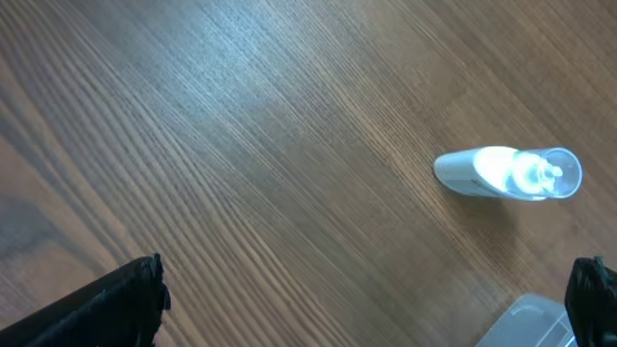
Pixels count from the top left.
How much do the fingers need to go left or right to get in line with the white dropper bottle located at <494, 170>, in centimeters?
8.5cm right
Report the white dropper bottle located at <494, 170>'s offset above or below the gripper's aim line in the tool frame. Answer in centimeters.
7.6cm down
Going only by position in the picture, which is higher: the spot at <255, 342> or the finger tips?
the finger tips
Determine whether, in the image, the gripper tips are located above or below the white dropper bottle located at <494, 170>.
below
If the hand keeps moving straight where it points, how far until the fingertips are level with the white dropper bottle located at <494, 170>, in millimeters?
about 171mm
